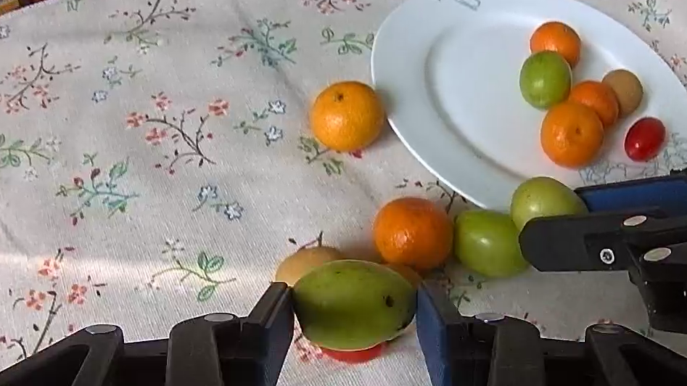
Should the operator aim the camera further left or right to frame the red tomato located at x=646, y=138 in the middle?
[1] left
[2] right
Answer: 2
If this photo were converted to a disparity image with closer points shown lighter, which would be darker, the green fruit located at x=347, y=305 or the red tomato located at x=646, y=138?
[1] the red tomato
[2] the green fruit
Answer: 1
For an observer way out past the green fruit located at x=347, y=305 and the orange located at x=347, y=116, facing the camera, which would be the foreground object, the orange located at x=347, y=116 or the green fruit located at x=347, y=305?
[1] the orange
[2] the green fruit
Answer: 1
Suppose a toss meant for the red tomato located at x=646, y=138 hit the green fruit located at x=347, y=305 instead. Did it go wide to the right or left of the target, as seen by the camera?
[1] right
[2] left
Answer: 2
